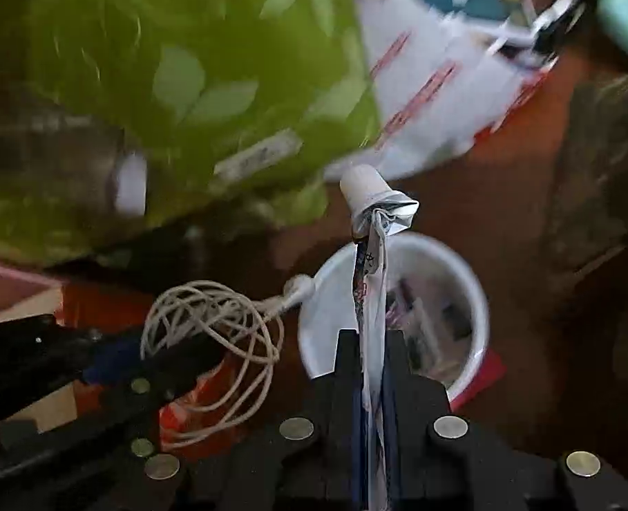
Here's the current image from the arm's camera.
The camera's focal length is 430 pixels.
Q1. Checking: how far is the spot at pixel (541, 88) from my camera right now?
A1. Around 0.564 m.

Q2. Determine whether the spot at pixel (555, 371) is located at a distance greater than 0.4 m from the camera.
A2. Yes.

Q3. The spot at pixel (51, 328) or the spot at pixel (361, 447): which one is nearer the camera?
A3. That would be the spot at pixel (361, 447).

Q4. How far away from the viewer does the spot at pixel (401, 218) sit?
A4. Depth: 0.119 m.

Q5. the depth at the spot at pixel (327, 409)?
A5. 0.090 m, roughly.

Q6. Tell me how far into the scene the spot at pixel (226, 207) sits, measured from the camera.
A6. Its depth is about 0.577 m.

